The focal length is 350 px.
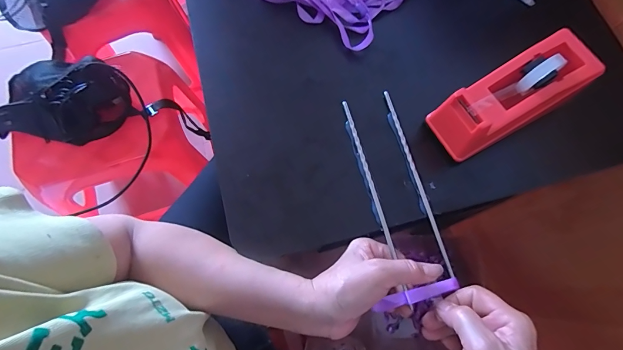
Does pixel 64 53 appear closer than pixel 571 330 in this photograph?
No

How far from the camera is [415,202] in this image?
35.3cm

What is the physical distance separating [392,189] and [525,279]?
0.607m

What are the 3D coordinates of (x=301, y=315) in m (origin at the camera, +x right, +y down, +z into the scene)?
(-0.008, 0.120, 0.297)

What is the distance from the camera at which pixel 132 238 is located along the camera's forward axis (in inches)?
12.75

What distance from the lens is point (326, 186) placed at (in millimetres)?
362

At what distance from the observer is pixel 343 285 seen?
292 mm

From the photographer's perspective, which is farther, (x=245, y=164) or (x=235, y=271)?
(x=245, y=164)

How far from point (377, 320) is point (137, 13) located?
1.057 meters

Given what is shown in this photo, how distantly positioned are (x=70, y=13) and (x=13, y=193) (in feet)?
2.331

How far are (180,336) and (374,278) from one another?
0.513 ft

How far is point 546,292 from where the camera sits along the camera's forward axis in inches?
28.17

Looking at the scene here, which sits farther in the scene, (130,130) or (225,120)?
(130,130)

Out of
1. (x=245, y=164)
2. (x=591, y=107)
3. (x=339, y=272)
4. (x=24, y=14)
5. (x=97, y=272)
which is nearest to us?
(x=97, y=272)

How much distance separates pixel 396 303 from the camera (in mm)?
326

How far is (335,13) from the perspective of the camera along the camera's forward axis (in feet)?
1.400

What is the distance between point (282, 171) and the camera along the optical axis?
1.202 feet

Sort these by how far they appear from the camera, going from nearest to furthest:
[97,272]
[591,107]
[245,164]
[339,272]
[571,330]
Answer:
[97,272], [339,272], [245,164], [591,107], [571,330]

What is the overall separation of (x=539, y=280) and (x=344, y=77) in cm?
64.2

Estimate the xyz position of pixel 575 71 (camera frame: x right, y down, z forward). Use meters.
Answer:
(0.250, -0.098, 0.329)

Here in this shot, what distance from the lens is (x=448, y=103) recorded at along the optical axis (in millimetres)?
335

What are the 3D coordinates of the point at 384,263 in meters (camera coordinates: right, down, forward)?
(0.063, 0.077, 0.299)

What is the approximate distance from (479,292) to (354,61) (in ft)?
0.919
